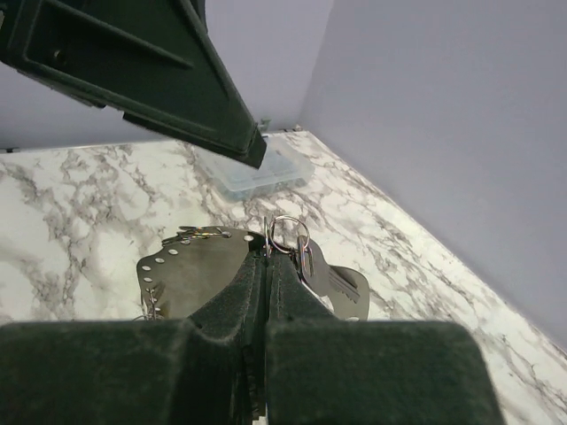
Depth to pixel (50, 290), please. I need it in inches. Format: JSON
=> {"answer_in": 16.1}
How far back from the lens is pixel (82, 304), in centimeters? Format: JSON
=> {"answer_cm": 40.6}
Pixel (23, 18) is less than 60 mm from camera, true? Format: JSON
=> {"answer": false}
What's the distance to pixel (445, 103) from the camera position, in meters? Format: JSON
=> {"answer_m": 0.649}
